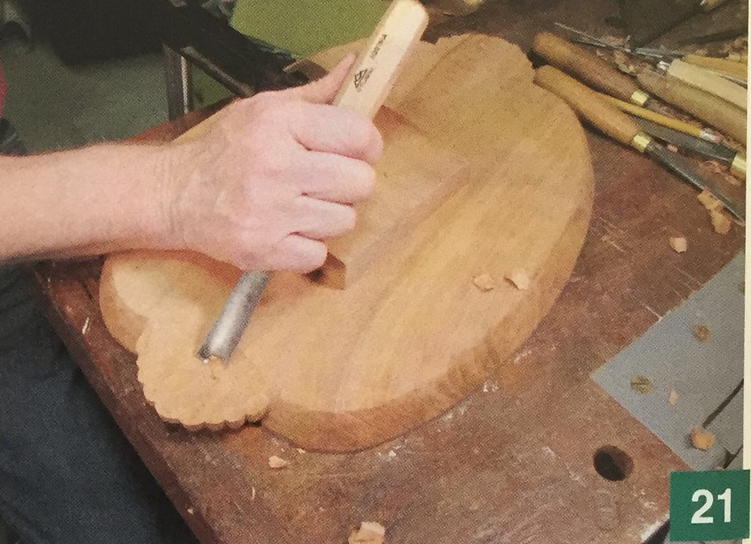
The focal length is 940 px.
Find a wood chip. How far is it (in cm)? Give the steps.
Pixel: (715, 212)
Edge pixels: (703, 191), (727, 233)
Size in the image = √((727 - 703)² + (233 - 191)²) = 48 px
Actual size ≈ 3.9 cm
Depth = focal length × actual size / size in the image = 940 × 3.9 / 48 = 76.4 cm
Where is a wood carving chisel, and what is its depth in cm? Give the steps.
Pixel: (625, 131)
Edge pixels: (538, 69), (745, 215)
Size in the image = √((745 - 538)² + (215 - 69)²) = 253 px
Actual size ≈ 21.0 cm
Depth = focal length × actual size / size in the image = 940 × 21.0 / 253 = 78.0 cm
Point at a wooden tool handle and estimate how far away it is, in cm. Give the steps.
Pixel: (587, 67)
Edge pixels: (534, 38), (645, 100)
Size in the image = √((645 - 534)² + (100 - 38)²) = 127 px
Actual size ≈ 10.9 cm
Depth = focal length × actual size / size in the image = 940 × 10.9 / 127 = 80.7 cm
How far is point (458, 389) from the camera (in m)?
0.642
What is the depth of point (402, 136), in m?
0.691
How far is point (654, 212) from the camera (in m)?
0.749
